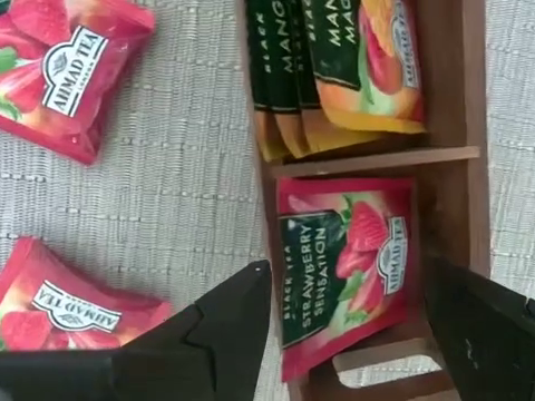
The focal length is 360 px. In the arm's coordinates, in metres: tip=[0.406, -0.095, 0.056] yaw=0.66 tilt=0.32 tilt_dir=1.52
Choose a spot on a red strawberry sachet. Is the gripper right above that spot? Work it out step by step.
Red strawberry sachet: pixel (340, 267)
Where the gripper would land: (335, 259)
Offset right in the image ≈ 0.001 m
Offset up in the image ≈ -0.003 m
Image right, in the arm's axes = (cos(yaw), sin(yaw)) = (cos(0.66), sin(0.66)) = (0.790, 0.613)
Image up, in the arm's axes = (-sin(yaw), cos(yaw)) = (-0.613, 0.790)
Move = offset right × image right + offset up × image up = 0.001 × (0.790, 0.613) + (-0.003) × (-0.613, 0.790) = (0.003, -0.002) m
New position = tip + move = (0.406, -0.095) + (0.003, -0.002) = (0.409, -0.097) m
Distance to move = √(0.003² + (-0.002)²) = 0.004 m
Lined up (within 0.02 m)? 0.004 < 0.02, so yes
